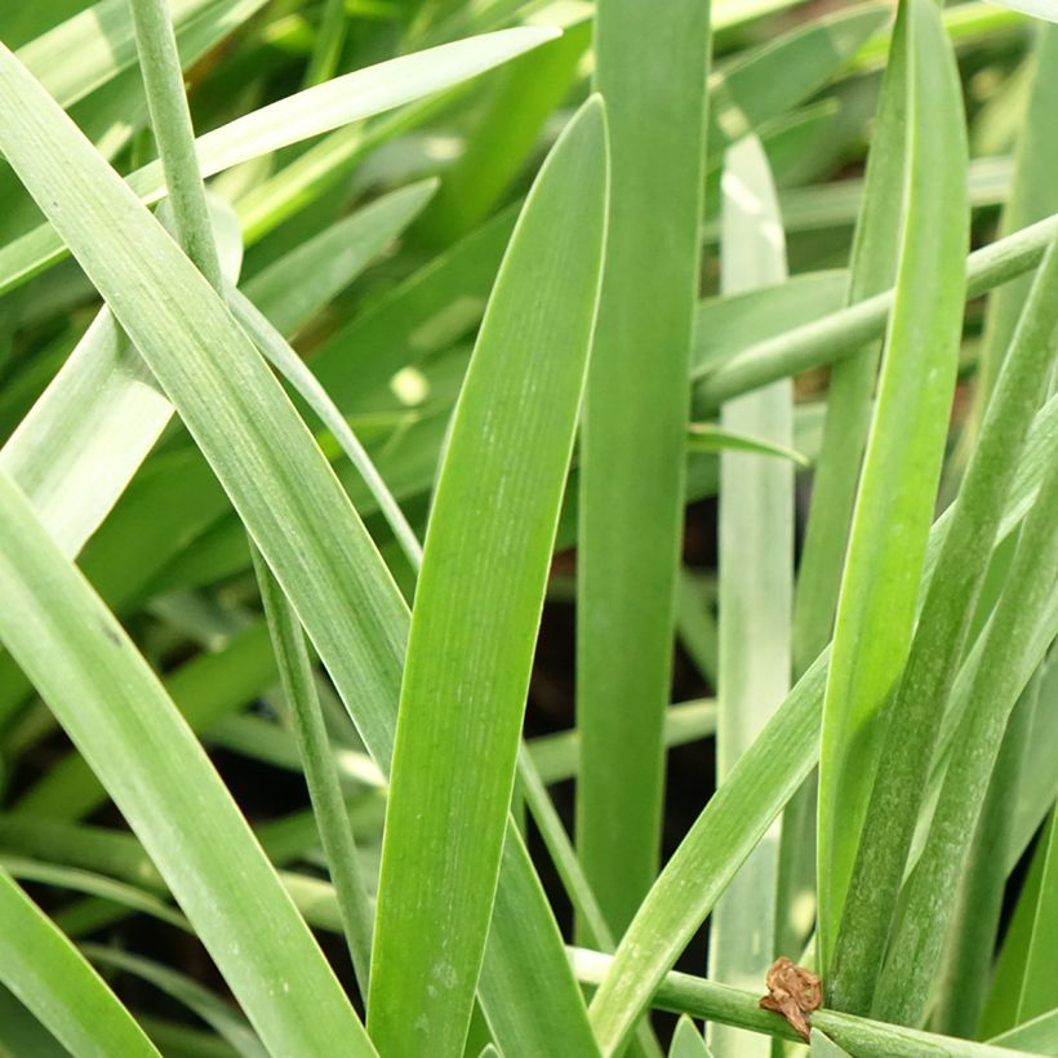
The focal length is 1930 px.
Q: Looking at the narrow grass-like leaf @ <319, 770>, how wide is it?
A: About 0.5 centimeters, judging by the image.
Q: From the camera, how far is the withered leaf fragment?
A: Around 34.2 centimeters.
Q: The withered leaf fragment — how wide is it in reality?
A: About 1.1 centimeters, judging by the image.
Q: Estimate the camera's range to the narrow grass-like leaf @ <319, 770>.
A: Roughly 35.9 centimeters.
